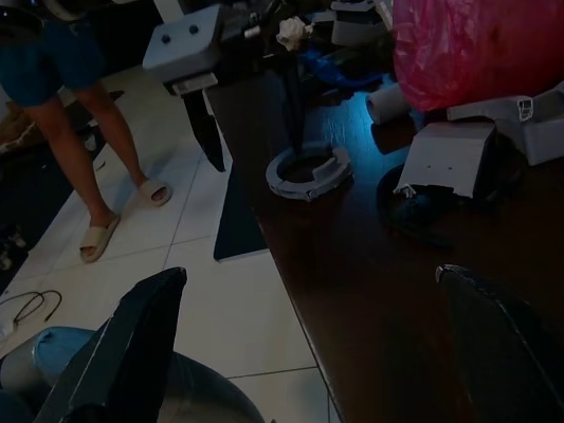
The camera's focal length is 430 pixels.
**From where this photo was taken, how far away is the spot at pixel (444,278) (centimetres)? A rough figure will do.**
That's 11 centimetres.

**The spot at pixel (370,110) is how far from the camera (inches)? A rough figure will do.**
16 inches or so.

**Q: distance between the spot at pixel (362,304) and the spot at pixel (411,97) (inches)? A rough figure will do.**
About 8 inches.

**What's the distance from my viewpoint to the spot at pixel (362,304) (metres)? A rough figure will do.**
0.25 metres, roughly.

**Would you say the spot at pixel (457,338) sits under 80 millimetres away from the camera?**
No.

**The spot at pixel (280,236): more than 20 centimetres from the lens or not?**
Yes.

